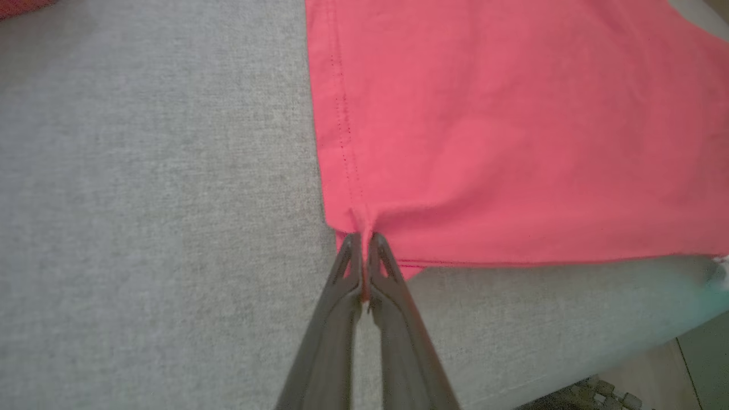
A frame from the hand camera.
[request] Depth to point 78,114, please. I need it in millimetres. Answer in a sentence.
[reply] It's 115 mm away.
[request] I'd like to know the distance between point 549,382 and point 285,101. I need it in millimetres. Tell me briefly.
[reply] Estimated: 216 mm.
[request] What depth does the camera see point 522,249 at, in millimetres? Tell me briefly.
[reply] 143 mm.
[request] Point 259,136 closer than point 643,124? True or false?
[reply] true
[request] Tell me the distance from the camera to point 285,101. I need it in millimetres. Answer in a sentence.
[reply] Its depth is about 139 mm.
[request] What's the camera's distance to point 549,382, in millimetres? Tell me briefly.
[reply] Close to 159 mm.
